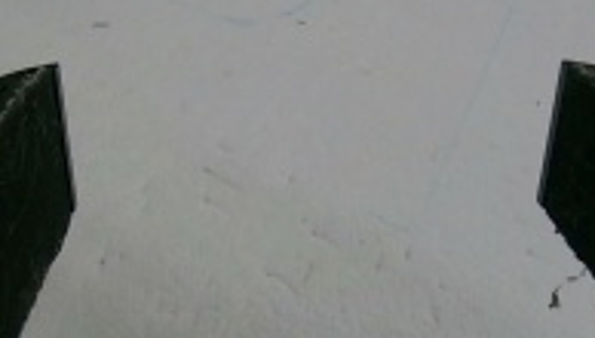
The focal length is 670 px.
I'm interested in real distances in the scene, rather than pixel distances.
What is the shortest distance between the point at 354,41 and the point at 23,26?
121mm

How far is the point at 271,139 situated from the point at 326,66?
0.041 m

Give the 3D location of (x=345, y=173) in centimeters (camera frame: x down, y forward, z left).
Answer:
(0.1, 21.0, -1.4)

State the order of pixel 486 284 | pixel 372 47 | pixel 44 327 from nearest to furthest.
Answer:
pixel 44 327, pixel 486 284, pixel 372 47

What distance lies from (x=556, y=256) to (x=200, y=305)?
0.106 meters

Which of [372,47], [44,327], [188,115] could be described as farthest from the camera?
[372,47]

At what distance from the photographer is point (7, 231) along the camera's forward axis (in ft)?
0.281

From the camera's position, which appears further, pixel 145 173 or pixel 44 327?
pixel 145 173

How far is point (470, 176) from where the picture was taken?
21.7 centimetres

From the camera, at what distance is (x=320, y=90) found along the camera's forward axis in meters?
0.231

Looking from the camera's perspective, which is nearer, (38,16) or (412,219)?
(412,219)

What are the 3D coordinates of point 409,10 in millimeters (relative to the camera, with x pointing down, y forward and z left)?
(-63, 264, -44)

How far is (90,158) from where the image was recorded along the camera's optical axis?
0.657 ft

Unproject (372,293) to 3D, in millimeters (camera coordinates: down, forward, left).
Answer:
(34, 187, -20)

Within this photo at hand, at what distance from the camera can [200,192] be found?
19.9 cm

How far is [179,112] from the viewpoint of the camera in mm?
216

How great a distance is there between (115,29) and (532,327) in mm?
167

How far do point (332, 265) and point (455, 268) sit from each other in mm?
36

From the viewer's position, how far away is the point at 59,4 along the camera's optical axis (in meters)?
0.240

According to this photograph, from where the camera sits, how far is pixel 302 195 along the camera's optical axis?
203 millimetres

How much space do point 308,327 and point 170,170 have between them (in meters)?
0.063

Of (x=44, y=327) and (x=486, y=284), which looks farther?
(x=486, y=284)

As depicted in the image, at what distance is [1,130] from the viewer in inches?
3.33
